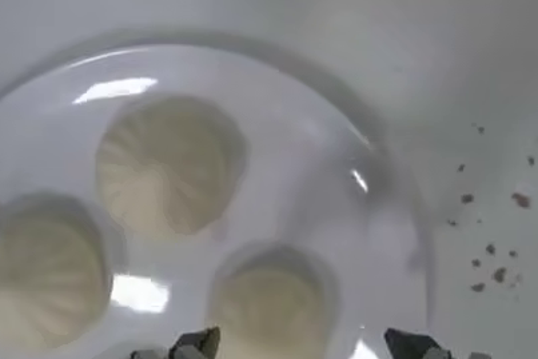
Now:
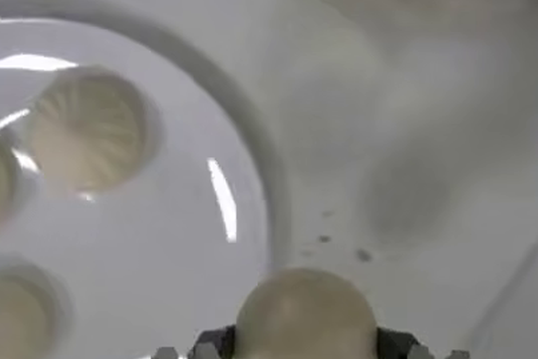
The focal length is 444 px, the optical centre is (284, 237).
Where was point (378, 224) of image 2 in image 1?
[528, 160]
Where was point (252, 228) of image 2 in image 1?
[387, 214]
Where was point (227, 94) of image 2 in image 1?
[299, 73]
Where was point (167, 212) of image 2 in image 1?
[280, 233]
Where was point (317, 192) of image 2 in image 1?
[441, 149]
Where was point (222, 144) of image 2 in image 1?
[317, 127]
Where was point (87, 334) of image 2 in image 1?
out of view
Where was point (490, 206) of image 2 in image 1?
out of view
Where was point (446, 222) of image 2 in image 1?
out of view
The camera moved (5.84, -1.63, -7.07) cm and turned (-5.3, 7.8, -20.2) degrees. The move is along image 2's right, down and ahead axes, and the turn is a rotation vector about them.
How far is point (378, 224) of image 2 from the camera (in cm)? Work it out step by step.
In image 1: (528, 160)
Lens distortion: small
Corrected for the turn = (528, 160) rotated by (5.3, -7.8, 20.2) degrees = (475, 199)
Shift in x = 475 - 378 = 97 px
Pixels from centre = 475 - 284 = 191 px
Depth = (focal length * move right - pixels from centre * move ahead) / shift = (444 * 5.84 - 191 * (-7.07)) / 97 = (2592.96 - (-1350.37)) / 97 = 3943.33 / 97 = 40.7 cm
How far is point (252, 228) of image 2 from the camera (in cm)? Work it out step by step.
In image 1: (387, 214)
Lens distortion: small
Corrected for the turn = (387, 214) rotated by (5.3, -7.8, 20.2) degrees = (335, 200)
Shift in x = 335 - 252 = 83 px
Pixels from centre = 335 - 284 = 51 px
Depth = (focal length * move right - pixels from centre * move ahead) / shift = (444 * 5.84 - 51 * (-7.07)) / 83 = (2592.96 - (-360.57)) / 83 = 2953.53 / 83 = 35.6 cm
